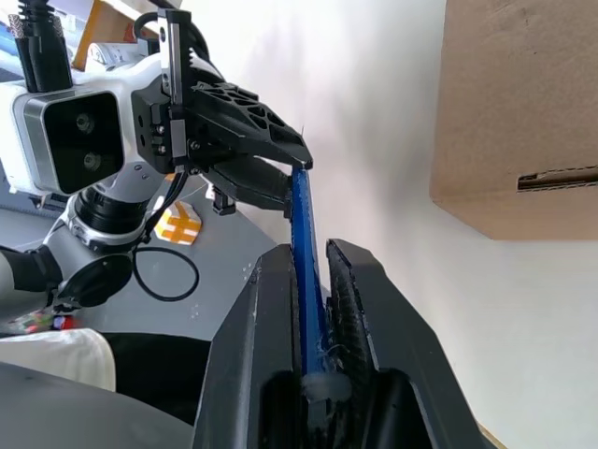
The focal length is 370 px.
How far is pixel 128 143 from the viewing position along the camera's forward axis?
18.3 cm

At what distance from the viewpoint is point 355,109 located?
0.855ft

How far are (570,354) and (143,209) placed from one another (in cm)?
28.7

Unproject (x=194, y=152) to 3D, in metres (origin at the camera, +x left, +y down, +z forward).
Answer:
(0.047, -0.033, 0.178)

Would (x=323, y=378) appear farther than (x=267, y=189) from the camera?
No

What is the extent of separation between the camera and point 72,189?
158 millimetres

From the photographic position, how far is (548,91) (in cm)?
10.5

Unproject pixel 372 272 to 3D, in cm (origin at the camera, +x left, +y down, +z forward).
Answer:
(-1.7, 1.1, 7.6)

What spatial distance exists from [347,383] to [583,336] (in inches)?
5.06

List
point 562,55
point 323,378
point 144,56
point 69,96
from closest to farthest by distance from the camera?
point 323,378, point 562,55, point 69,96, point 144,56

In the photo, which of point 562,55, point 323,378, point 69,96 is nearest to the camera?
point 323,378

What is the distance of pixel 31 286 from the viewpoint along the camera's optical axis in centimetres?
28.8

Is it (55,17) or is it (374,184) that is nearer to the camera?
(55,17)

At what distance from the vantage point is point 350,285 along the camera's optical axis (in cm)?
7.4

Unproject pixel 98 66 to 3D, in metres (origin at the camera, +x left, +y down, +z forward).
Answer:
(0.117, -0.093, 0.224)

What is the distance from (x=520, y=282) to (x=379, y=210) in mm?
87

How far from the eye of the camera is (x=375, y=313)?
0.065 m

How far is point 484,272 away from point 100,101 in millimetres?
187

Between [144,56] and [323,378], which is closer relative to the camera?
[323,378]

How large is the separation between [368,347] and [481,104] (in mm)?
95

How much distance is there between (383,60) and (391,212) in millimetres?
110

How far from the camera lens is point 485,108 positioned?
11.7 cm

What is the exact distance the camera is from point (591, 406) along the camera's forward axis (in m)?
0.132
